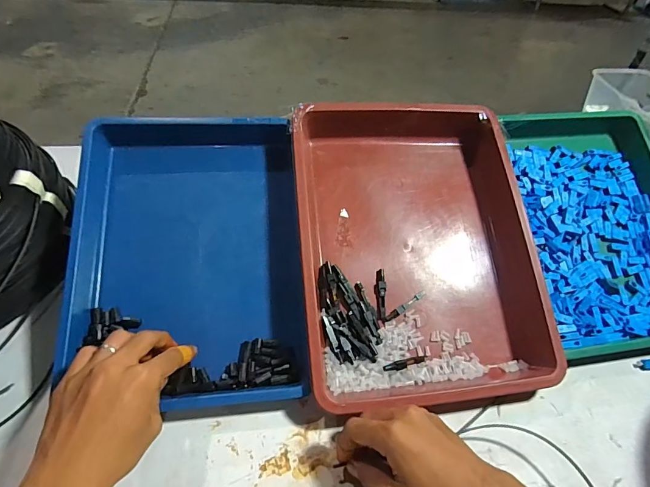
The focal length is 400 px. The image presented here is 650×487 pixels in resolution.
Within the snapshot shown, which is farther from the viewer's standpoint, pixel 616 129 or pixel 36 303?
pixel 616 129

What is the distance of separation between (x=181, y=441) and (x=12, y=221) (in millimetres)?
282

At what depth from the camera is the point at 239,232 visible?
0.467 meters

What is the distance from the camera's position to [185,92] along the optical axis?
2.262 metres

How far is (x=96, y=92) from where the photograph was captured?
2.176m

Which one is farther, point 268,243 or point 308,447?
point 268,243

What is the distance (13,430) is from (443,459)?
38.9cm

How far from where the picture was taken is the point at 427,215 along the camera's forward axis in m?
0.505

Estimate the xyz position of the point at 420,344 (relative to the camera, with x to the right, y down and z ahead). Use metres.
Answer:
(0.108, 0.114, 0.444)

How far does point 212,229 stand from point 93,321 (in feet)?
0.499

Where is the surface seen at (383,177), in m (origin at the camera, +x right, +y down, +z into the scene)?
(0.077, -0.087, 0.519)

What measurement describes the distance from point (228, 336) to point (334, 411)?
0.466ft

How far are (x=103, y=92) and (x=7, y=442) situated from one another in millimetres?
2250

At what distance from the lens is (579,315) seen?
46.0cm

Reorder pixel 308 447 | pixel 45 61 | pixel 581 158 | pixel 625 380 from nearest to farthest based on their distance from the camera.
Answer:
pixel 308 447
pixel 625 380
pixel 581 158
pixel 45 61

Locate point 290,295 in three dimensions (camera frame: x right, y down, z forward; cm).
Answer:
(-3.9, 6.0, 45.8)

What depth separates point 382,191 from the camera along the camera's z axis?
513 mm

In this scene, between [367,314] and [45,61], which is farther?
[45,61]

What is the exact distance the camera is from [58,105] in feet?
6.800

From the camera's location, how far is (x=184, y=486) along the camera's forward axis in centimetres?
35.5

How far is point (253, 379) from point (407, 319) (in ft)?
0.593

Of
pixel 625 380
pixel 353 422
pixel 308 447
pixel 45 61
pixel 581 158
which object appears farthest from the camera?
pixel 45 61

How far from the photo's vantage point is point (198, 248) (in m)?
0.459
